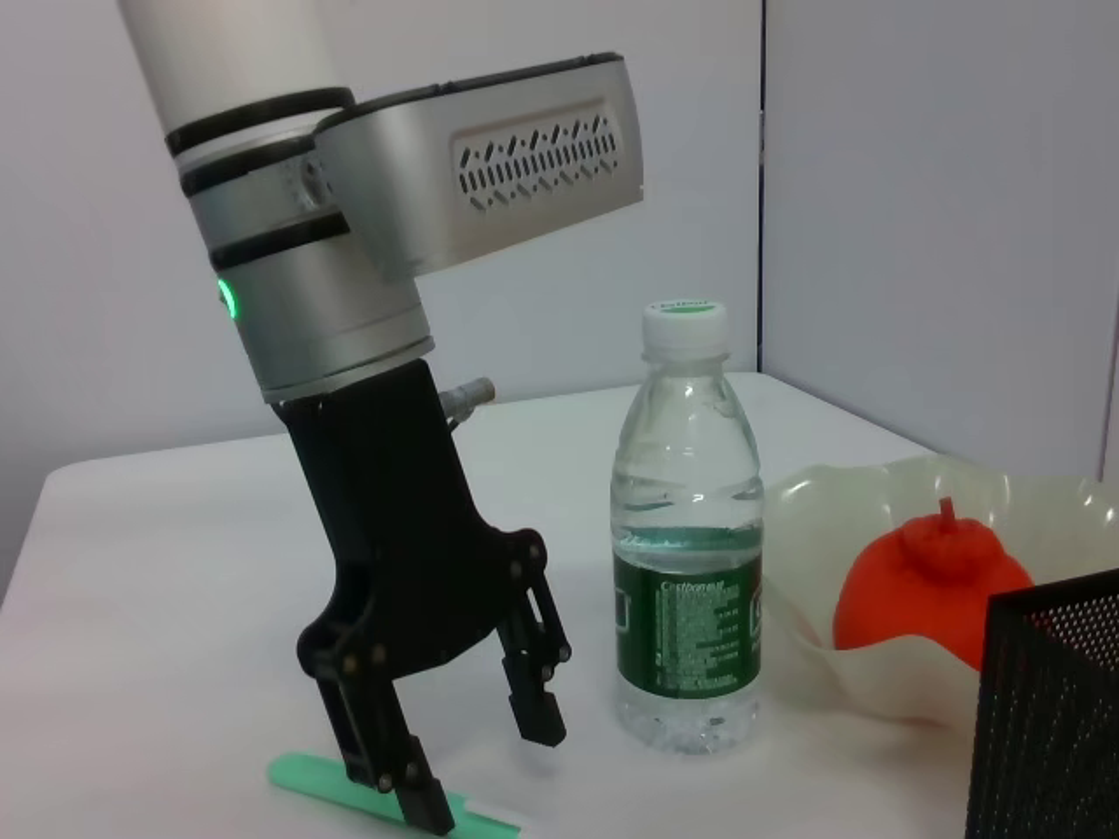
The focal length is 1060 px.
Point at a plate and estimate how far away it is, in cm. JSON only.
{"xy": [875, 507], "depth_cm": 55.6}
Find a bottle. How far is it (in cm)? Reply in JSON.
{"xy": [686, 526], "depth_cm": 39.3}
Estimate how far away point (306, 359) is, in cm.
30.2
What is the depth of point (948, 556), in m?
0.441
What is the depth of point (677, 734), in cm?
41.8
